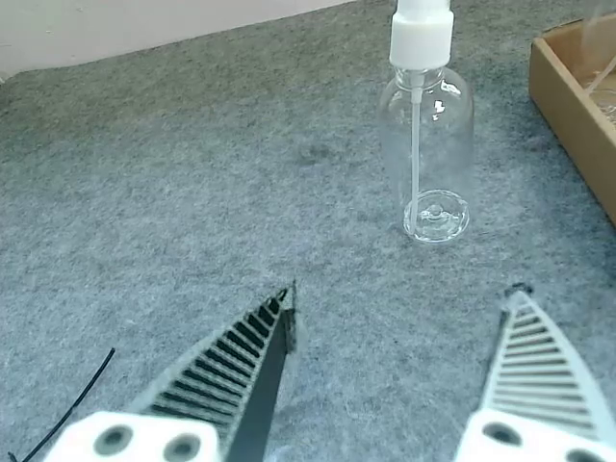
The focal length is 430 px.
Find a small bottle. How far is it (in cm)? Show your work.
Position in the image: (426, 101)
Edge pixels: (379, 121), (473, 121)
Size in pixels = 473 - 379 = 94 px
True size ≈ 3.9 cm
Depth = focal length × true size / size in pixels = 430 × 3.9 / 94 = 17.8 cm
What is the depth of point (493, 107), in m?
0.288
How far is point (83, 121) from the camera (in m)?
0.428
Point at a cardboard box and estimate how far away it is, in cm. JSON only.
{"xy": [584, 130], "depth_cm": 22.5}
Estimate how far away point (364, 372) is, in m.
0.212
